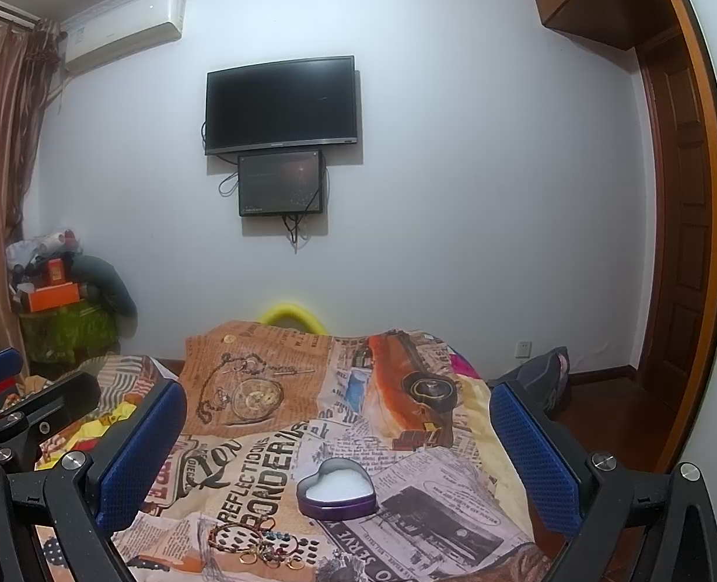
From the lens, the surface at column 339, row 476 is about 0.44 metres away.
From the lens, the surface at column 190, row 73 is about 1.45 metres away.
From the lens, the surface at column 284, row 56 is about 1.44 metres away.
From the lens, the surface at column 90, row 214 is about 1.58 metres away.
